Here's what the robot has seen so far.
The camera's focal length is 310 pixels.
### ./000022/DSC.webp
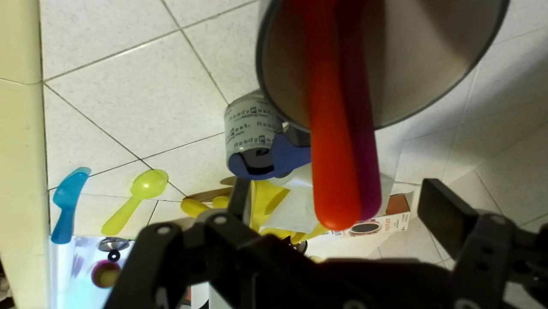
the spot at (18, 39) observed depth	190 mm.
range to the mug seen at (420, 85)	149 mm.
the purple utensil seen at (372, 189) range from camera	152 mm.
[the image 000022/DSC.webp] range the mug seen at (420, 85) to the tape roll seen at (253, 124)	130 mm.
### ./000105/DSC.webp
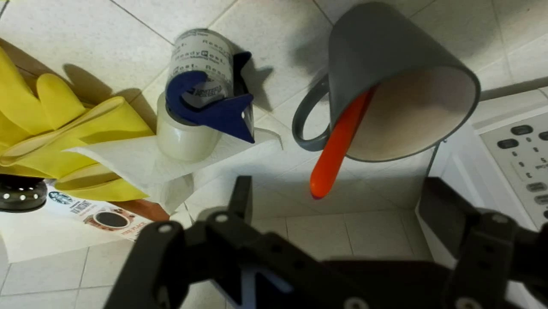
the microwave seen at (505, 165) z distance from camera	284 mm.
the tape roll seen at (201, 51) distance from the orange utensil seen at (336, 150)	126 mm.
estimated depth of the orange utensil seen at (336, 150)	200 mm.
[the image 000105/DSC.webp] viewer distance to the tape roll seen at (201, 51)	235 mm.
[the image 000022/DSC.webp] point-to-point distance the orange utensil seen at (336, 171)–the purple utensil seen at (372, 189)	21 mm.
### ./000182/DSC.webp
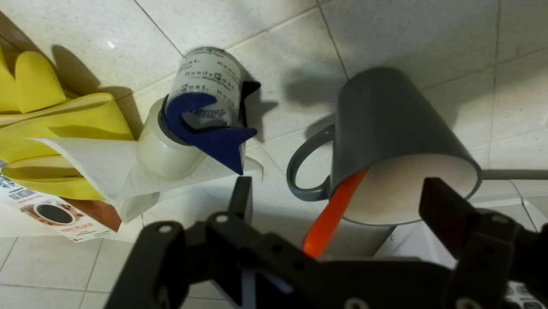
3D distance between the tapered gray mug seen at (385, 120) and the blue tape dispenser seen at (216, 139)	121 mm.
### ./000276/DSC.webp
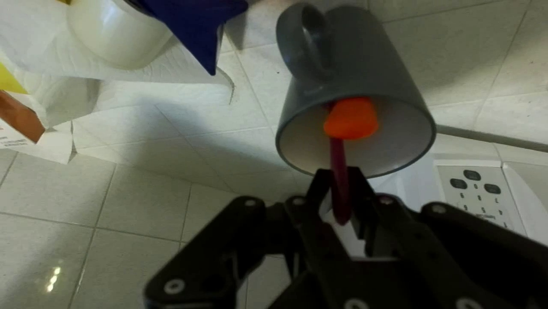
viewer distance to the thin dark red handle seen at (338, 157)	157 mm.
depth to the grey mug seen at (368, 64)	166 mm.
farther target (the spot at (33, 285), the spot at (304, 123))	The spot at (33, 285).
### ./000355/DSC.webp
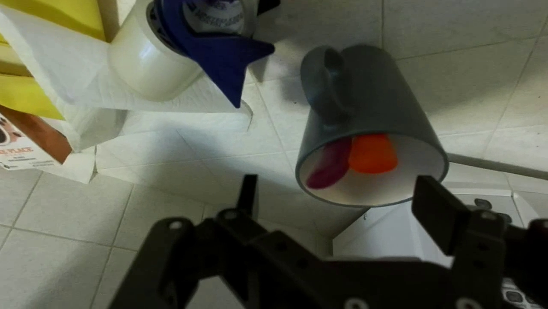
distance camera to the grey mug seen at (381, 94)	189 mm.
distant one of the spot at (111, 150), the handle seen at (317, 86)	The spot at (111, 150).
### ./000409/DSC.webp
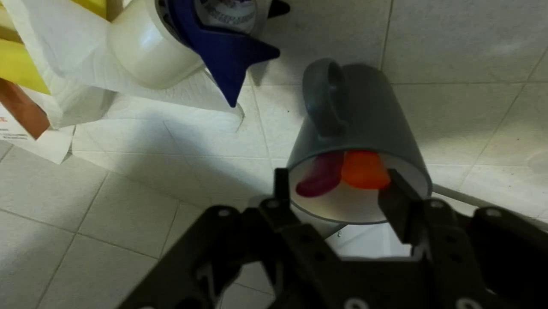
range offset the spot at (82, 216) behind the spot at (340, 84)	208 mm.
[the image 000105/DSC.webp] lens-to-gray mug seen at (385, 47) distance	197 mm.
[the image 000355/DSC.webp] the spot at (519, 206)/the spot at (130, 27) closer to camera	The spot at (130, 27).
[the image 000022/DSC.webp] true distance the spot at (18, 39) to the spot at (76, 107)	62 mm.
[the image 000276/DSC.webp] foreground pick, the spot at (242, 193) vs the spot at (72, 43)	The spot at (72, 43).
